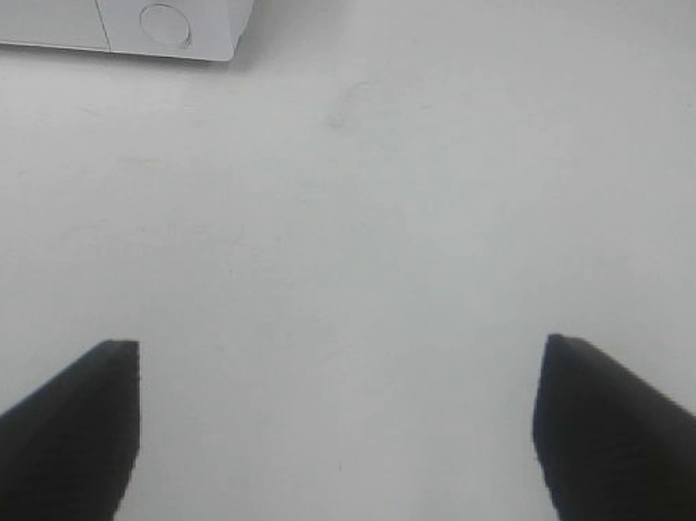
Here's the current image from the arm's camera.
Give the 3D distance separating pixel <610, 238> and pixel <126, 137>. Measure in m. The distance is about 0.330 m.
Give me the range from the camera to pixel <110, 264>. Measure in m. Looks like 0.416 m.
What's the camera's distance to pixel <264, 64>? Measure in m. Estimated at 0.528 m.
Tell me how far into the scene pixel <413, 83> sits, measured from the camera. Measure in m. Roughly 0.521 m.
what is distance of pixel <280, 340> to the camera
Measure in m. I'd estimate 0.390 m.
